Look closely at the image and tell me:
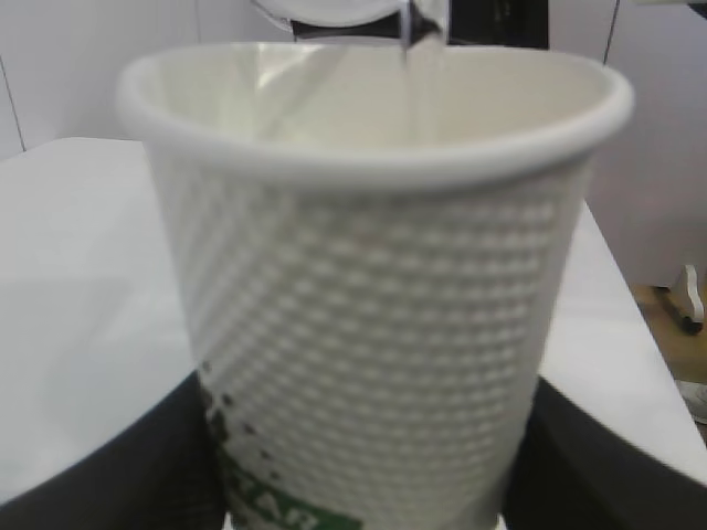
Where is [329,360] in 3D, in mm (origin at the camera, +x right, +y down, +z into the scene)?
(-3, 13, 63)

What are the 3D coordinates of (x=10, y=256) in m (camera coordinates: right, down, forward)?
(-0.250, 0.007, 0.399)

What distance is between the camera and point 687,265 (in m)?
1.614

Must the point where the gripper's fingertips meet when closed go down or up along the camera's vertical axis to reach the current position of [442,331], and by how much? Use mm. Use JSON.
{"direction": "up", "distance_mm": 22}

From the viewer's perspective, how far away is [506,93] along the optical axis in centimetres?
11.0

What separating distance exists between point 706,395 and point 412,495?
1253mm

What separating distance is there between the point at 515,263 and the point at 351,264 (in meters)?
0.019

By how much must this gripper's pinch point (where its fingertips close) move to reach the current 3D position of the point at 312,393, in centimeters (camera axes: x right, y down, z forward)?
(-0.7, -1.4, -5.4)

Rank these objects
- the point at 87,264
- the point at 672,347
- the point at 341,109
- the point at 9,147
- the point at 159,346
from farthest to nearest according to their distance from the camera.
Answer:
the point at 672,347 → the point at 9,147 → the point at 87,264 → the point at 159,346 → the point at 341,109

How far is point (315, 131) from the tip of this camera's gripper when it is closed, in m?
0.059

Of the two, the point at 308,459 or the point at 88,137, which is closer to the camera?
the point at 308,459

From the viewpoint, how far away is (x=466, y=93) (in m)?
0.117

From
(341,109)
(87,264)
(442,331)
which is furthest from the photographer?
(87,264)

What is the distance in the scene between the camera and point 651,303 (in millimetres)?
1733

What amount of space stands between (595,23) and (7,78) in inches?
52.31

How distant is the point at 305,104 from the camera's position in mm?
119

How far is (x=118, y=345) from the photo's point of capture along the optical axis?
0.312m

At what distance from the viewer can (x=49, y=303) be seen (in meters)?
0.347

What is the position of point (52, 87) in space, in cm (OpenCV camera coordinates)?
(-35.2, -18.7, 64.0)

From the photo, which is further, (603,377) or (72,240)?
(72,240)

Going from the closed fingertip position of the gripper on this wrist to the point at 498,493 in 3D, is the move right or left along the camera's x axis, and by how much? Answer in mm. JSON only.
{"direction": "right", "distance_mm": 22}

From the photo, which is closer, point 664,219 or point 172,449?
point 172,449

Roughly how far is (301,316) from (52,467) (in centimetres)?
23.2

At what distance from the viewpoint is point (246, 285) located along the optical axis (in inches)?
2.41

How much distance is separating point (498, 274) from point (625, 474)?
35mm

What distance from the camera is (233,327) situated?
6.6 centimetres

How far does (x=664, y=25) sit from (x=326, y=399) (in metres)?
1.604
